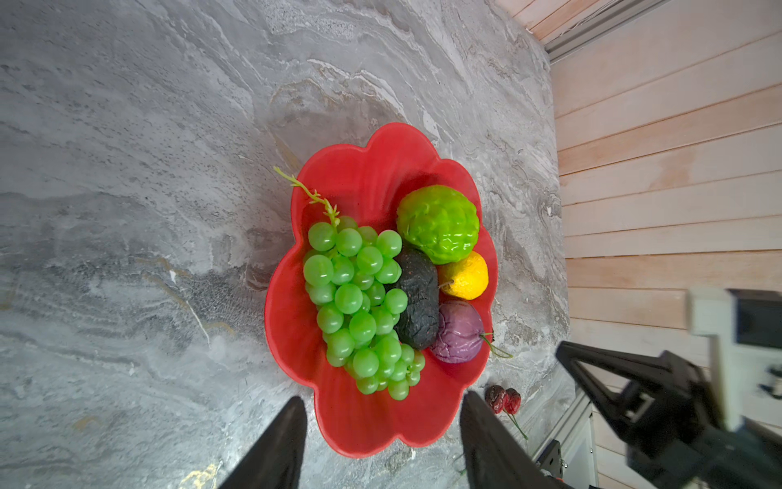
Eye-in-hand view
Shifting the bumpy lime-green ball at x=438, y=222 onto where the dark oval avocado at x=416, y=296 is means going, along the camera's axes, 1.9cm to the left, 5.8cm down and 0.7cm back.
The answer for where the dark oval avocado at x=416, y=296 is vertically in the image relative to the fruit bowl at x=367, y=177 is down.
